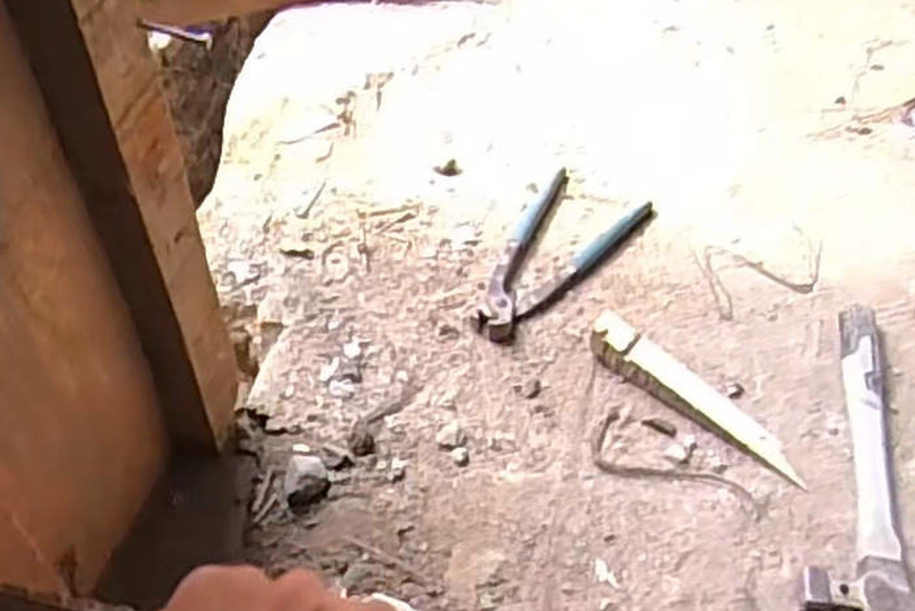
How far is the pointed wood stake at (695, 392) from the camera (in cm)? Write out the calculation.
Edge pixels: (592, 328), (806, 486)
Actual size: about 21.4 cm
Size in the image = sqrt((806 - 592)^2 + (486 - 328)^2) = 266 px
Focal length: about 920 px
Distance = focal length * actual size / size in the image = 920 * 21.4 / 266 = 74.0 cm
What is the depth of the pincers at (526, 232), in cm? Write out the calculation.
Edge pixels: (497, 343), (646, 201)
Actual size: about 18.8 cm
Size in the image = sqrt((646 - 497)^2 + (343 - 201)^2) = 206 px
Distance = focal length * actual size / size in the image = 920 * 18.8 / 206 = 84.0 cm
